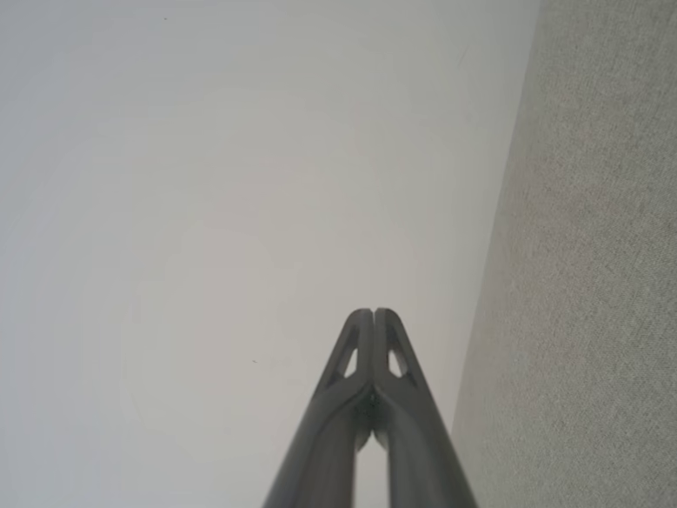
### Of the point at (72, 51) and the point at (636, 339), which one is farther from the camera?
the point at (72, 51)

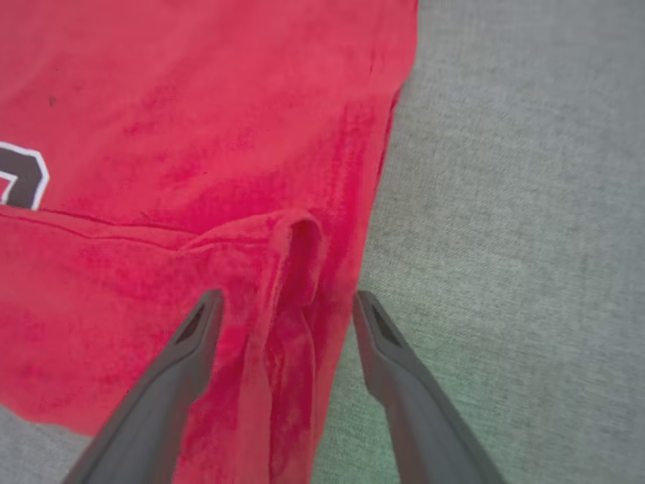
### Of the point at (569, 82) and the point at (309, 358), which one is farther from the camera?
the point at (569, 82)

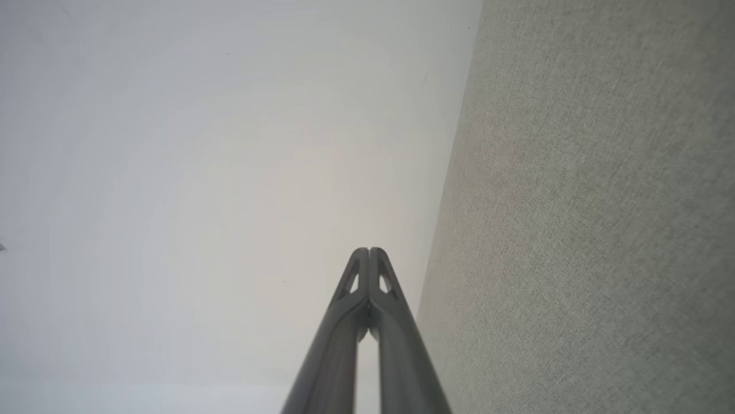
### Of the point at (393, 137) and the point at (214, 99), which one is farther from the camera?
the point at (393, 137)

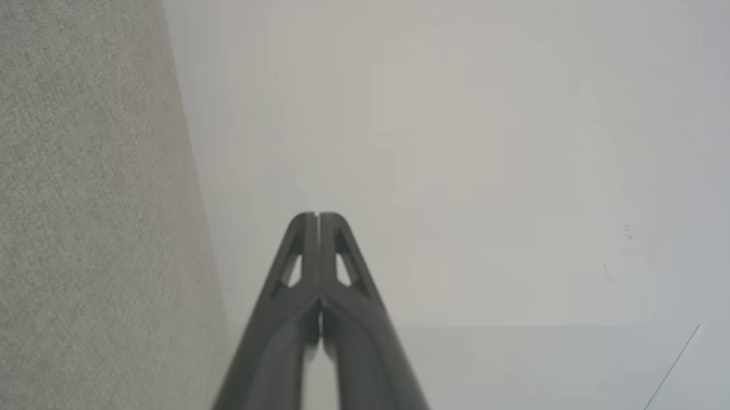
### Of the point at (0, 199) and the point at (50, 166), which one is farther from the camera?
the point at (50, 166)

